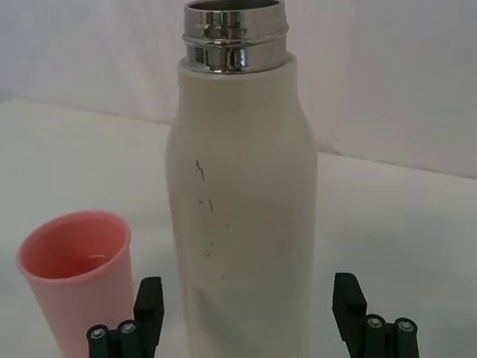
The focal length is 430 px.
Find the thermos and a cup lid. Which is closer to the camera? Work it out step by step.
Thermos: pixel (239, 198), depth ≈ 17.0 cm
Cup lid: pixel (81, 279), depth ≈ 23.8 cm
Depths: 17.0 < 23.8
Answer: thermos
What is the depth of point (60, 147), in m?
0.596
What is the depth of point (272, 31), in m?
0.159
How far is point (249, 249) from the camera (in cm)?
18.1
